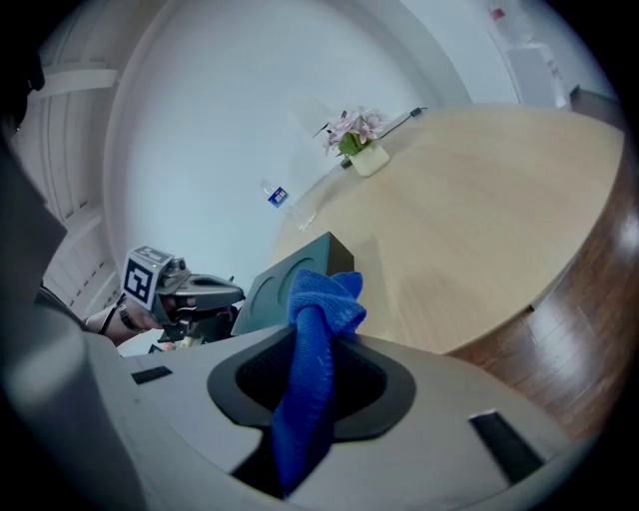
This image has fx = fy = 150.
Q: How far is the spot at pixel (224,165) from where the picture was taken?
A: 34.2 inches or so.
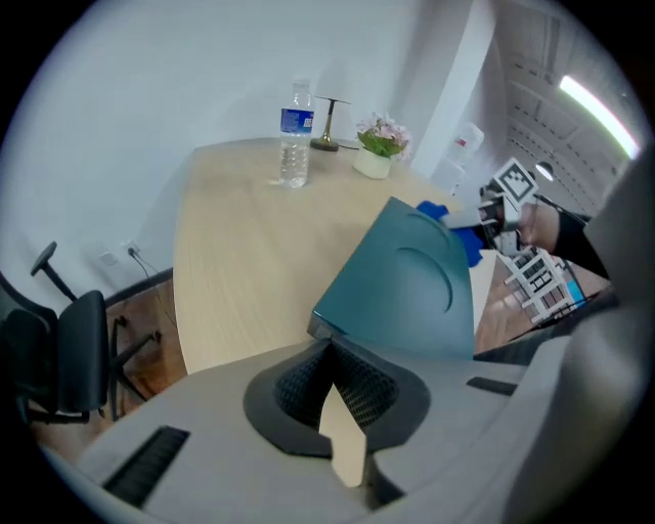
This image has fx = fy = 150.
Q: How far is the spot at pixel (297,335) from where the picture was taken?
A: 5.9 inches or so.
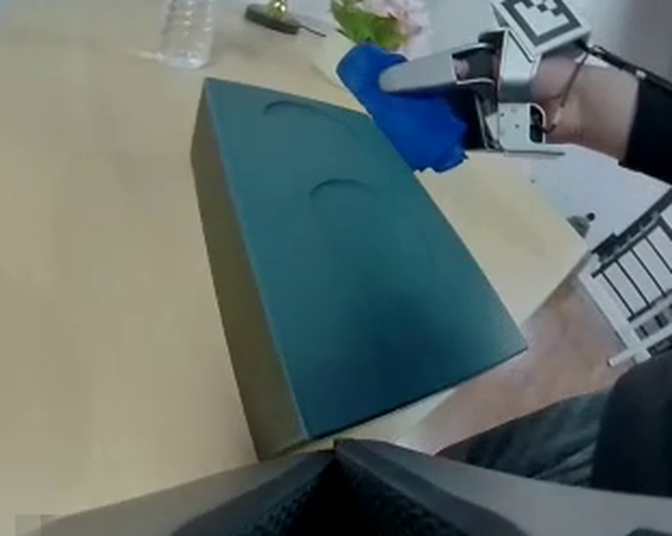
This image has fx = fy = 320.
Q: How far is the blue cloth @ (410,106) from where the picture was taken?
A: 11.5 inches or so.
